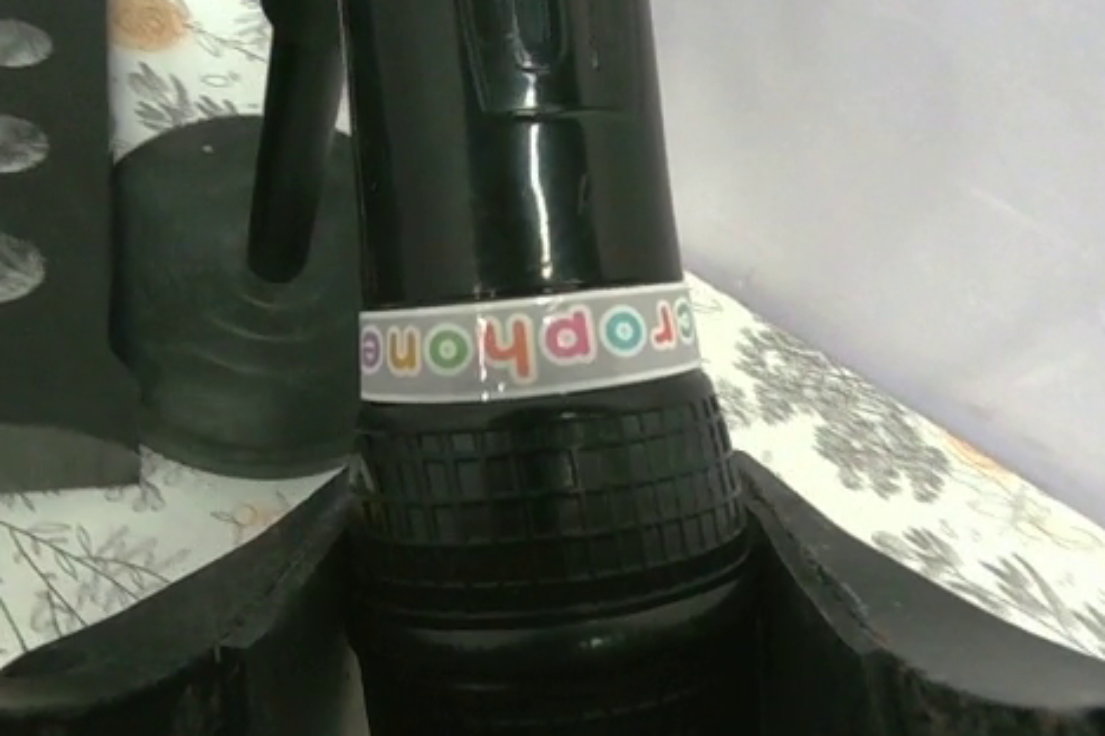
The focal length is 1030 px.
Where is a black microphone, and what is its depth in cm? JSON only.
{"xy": [553, 548], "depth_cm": 9.6}
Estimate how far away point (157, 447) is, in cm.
26.5
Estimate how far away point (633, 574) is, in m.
0.097
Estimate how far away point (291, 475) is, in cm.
27.4
